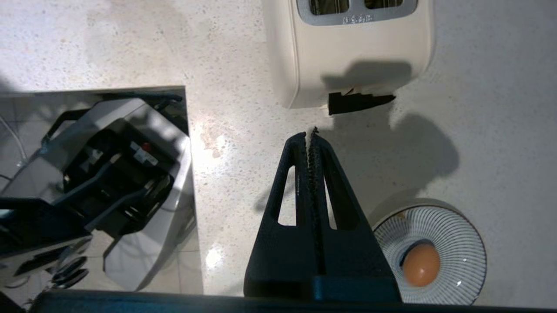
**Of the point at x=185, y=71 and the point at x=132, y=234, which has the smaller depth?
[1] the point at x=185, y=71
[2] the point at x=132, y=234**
[1] the point at x=185, y=71

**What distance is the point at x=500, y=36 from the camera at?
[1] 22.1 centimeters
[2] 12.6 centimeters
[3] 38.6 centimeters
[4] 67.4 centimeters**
[3] 38.6 centimeters

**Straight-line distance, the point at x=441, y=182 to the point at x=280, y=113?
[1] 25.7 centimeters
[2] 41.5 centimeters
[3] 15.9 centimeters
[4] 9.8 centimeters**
[1] 25.7 centimeters

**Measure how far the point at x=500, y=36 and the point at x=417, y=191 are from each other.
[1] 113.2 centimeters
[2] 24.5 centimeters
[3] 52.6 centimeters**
[2] 24.5 centimeters

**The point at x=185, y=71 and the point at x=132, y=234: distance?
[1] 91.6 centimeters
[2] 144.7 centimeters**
[1] 91.6 centimeters

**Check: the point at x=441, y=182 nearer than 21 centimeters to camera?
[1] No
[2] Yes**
[1] No

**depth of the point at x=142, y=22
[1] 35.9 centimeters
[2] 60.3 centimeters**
[1] 35.9 centimeters

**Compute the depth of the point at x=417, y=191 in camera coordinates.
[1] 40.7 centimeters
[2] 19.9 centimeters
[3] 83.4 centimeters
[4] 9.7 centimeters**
[1] 40.7 centimeters

